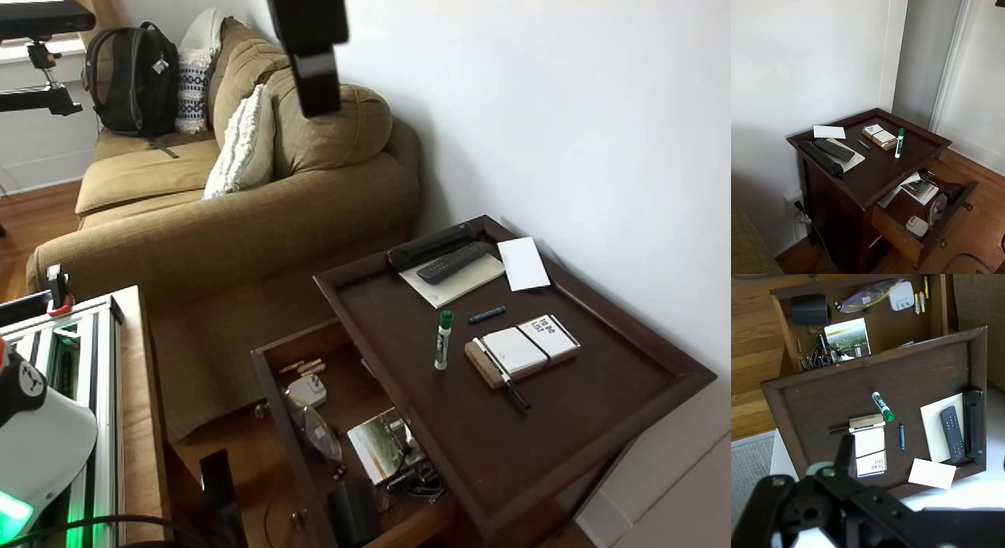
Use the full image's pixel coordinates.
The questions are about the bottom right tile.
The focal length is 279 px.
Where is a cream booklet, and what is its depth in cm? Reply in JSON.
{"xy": [932, 426], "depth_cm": 72.9}
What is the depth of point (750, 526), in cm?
8.5
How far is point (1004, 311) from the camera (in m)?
0.922
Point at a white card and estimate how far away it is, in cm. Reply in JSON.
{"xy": [932, 474], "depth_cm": 79.1}
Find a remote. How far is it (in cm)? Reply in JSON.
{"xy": [952, 432], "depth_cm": 71.8}
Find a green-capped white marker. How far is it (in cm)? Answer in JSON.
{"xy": [882, 406], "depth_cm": 58.7}
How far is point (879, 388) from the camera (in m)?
0.651
